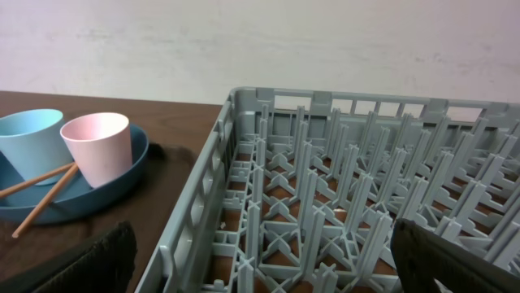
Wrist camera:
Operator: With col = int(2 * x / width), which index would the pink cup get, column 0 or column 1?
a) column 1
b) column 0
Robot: b
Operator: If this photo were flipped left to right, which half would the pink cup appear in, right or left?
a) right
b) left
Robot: a
